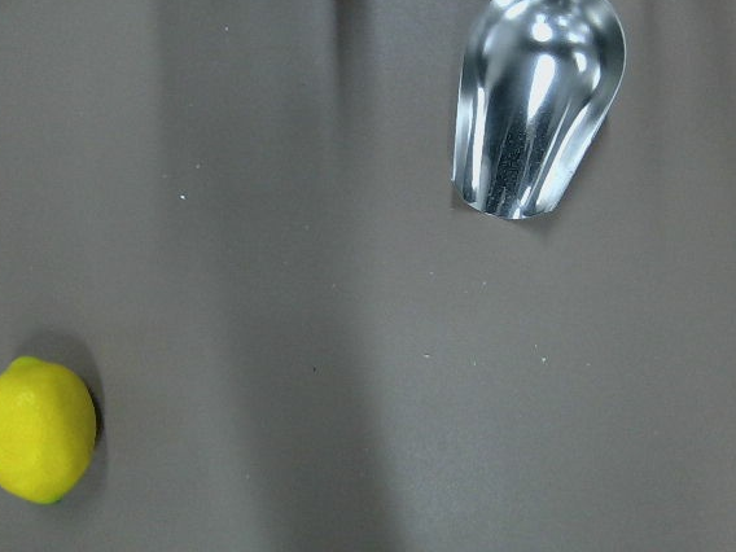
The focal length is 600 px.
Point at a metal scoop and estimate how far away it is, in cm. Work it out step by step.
Pixel: (543, 66)
Edges: (470, 40), (608, 105)
Span in the image = √((608 − 470)² + (105 − 40)²) = 153 px
Physical span ≈ 9.5 cm
Depth = focal length × physical span ÷ span in the image = 600 × 9.5 ÷ 153 = 37.3 cm
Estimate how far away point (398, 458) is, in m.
0.408
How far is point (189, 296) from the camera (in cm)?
41.2
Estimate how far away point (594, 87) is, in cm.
37.1
